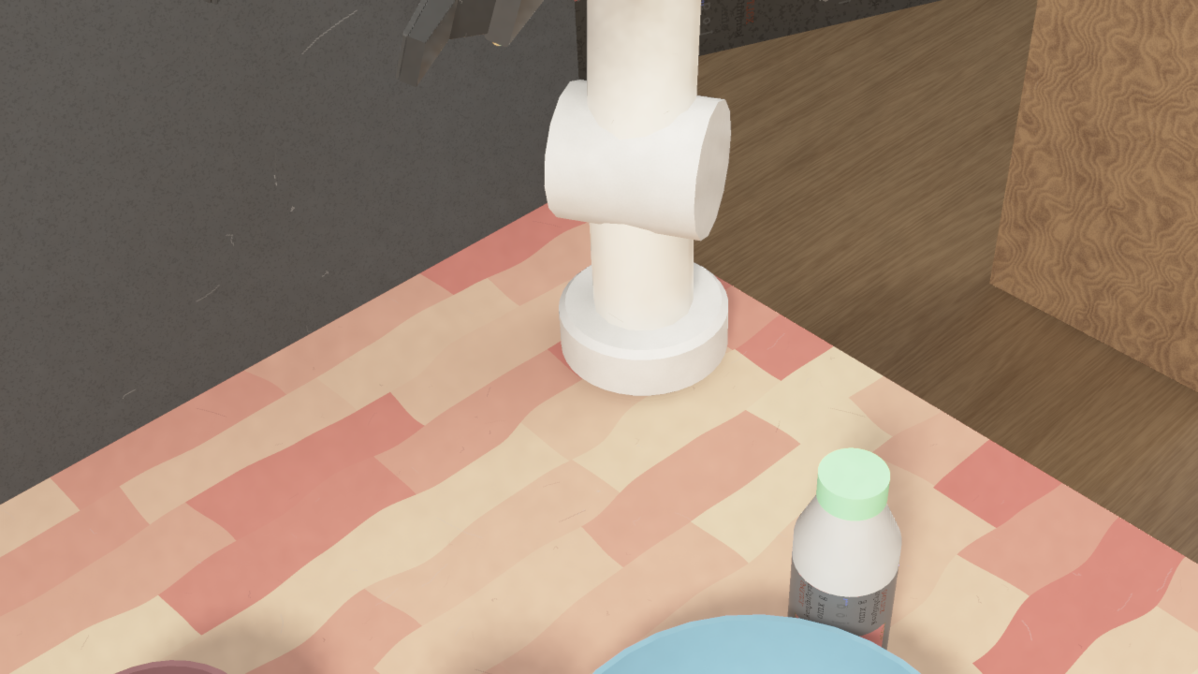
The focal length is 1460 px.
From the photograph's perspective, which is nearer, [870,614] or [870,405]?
[870,614]

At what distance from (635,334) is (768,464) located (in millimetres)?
107

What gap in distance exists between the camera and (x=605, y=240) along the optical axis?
2.622ft

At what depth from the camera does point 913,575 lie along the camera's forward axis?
2.402 feet

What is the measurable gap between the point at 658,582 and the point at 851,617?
128mm

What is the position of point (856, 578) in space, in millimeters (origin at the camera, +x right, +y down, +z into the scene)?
(109, 103, 619)

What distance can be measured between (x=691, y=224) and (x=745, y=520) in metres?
0.157

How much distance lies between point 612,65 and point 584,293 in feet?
0.545

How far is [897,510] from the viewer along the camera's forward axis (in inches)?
30.15

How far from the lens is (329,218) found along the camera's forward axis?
86.3 cm

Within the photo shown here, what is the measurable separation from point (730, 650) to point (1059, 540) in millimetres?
208

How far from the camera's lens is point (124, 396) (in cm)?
81.9

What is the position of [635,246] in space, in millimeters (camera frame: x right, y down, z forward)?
(20, -49, 793)

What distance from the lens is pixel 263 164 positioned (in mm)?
810

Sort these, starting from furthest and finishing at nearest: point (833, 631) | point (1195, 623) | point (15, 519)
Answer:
point (15, 519) → point (1195, 623) → point (833, 631)

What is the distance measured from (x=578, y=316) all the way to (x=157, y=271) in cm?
23.5

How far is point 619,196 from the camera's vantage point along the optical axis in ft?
2.500

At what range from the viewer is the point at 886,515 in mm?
620

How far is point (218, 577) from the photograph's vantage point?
749mm

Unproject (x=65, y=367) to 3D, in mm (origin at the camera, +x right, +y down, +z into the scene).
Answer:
(-286, 16, 782)

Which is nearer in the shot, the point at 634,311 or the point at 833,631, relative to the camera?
the point at 833,631

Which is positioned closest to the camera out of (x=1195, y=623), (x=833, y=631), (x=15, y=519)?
(x=833, y=631)

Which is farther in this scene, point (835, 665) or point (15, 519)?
point (15, 519)
